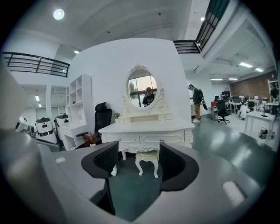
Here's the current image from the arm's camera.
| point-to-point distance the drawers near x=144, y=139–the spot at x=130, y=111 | 0.527 metres |
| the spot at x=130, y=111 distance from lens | 1.001 metres |
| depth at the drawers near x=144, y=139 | 0.577 metres |
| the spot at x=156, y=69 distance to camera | 0.860 metres |
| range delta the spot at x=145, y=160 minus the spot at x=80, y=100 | -0.519 metres |
